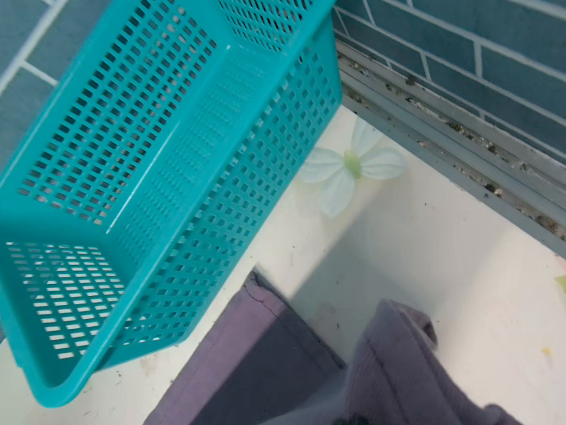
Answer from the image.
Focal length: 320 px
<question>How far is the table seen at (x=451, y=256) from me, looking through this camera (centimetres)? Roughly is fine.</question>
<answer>22 centimetres</answer>
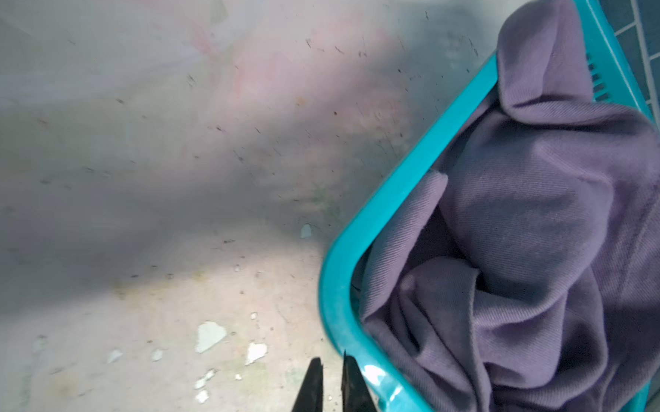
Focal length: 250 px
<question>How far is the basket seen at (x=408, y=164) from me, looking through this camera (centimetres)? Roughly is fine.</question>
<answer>14 centimetres</answer>
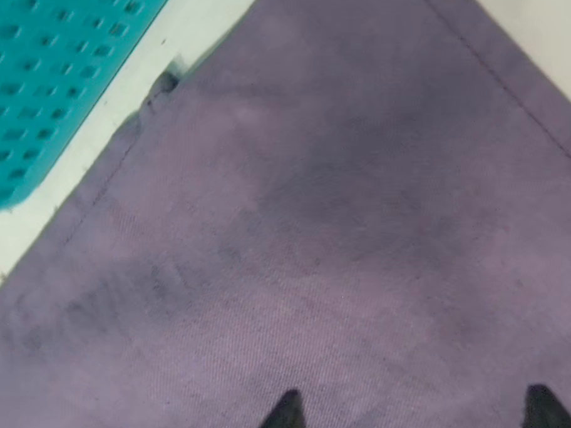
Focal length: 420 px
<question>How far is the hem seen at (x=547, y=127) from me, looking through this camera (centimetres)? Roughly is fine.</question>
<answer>14 centimetres</answer>
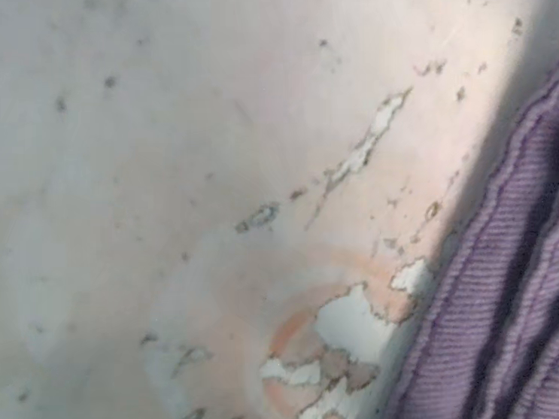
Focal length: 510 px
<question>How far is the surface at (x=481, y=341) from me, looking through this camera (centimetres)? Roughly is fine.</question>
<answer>9 centimetres</answer>
